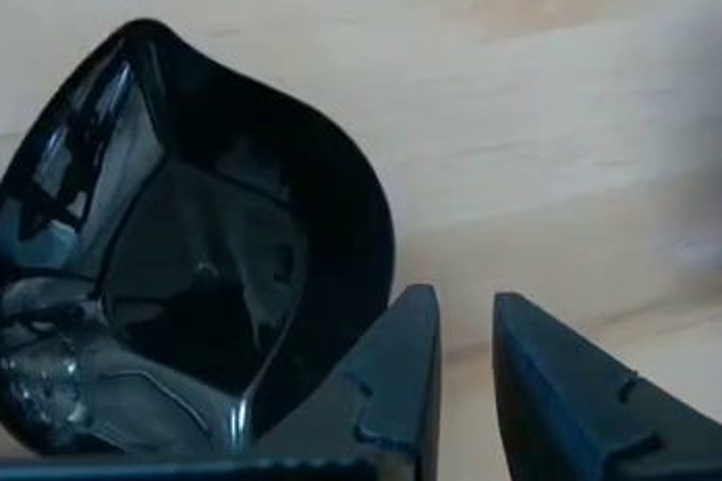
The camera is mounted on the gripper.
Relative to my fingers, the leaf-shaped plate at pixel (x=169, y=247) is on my left.
